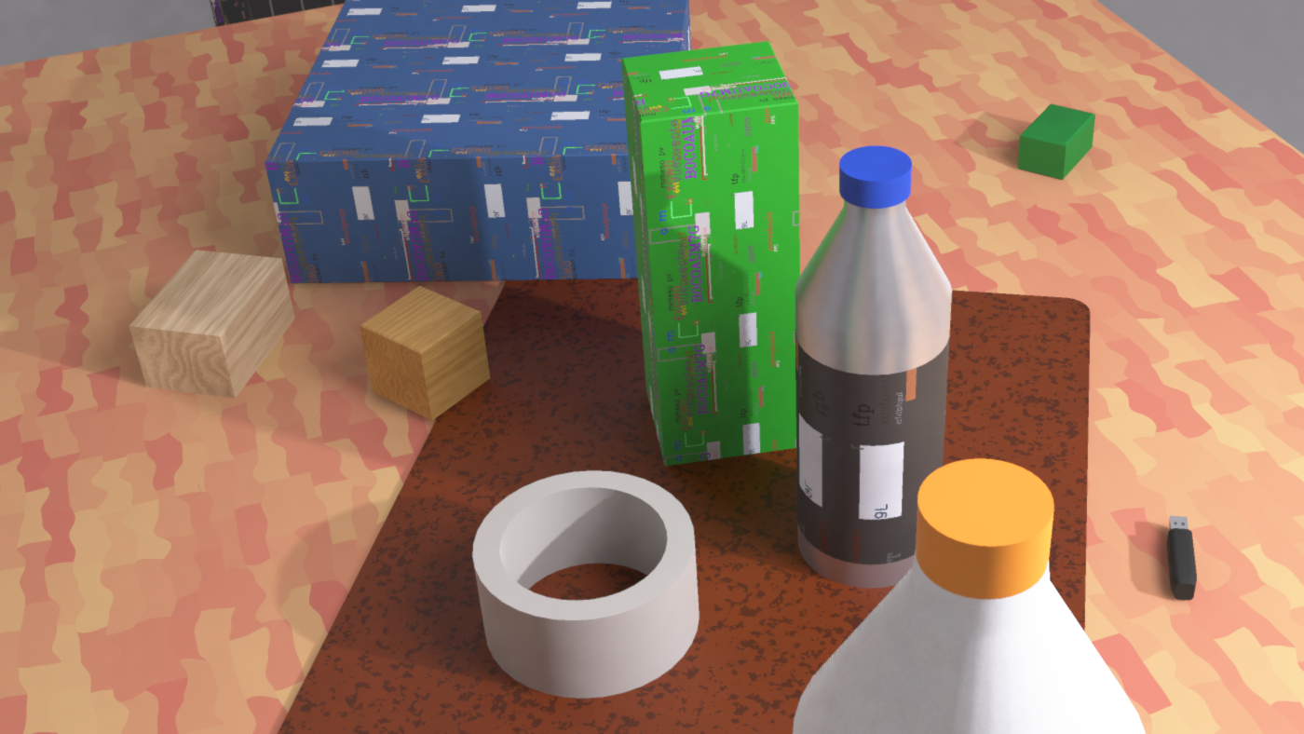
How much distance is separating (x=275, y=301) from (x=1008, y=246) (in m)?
0.440

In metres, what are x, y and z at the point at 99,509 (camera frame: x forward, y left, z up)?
(0.893, 0.288, -0.074)

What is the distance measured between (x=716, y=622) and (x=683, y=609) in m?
0.035

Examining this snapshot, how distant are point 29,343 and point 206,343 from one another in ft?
0.482

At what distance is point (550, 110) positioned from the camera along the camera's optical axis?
1034mm

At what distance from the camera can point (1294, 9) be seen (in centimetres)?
305.9

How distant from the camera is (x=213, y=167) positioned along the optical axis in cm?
118.6

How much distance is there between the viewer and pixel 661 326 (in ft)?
2.750

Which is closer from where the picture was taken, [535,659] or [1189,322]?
[535,659]

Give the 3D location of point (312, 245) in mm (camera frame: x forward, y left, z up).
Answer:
(1036, 205, 73)

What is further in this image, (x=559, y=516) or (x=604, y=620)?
(x=559, y=516)

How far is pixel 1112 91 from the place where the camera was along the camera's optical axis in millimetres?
1198

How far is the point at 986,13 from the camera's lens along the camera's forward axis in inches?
51.63

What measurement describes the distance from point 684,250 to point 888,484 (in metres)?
0.148

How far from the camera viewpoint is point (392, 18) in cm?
115.6

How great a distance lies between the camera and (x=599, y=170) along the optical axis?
0.993m

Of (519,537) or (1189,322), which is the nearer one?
(519,537)
